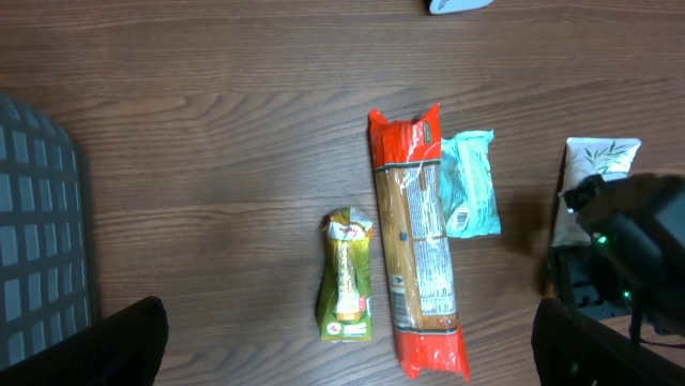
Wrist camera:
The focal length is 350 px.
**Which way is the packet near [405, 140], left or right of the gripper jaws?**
right

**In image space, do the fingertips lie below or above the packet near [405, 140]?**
below

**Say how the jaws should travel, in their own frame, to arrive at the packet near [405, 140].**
right by 6.5 cm / down by 4.1 cm / forward by 28.9 cm

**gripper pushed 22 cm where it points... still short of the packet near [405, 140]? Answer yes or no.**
yes

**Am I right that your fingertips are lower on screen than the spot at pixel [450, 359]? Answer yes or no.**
no

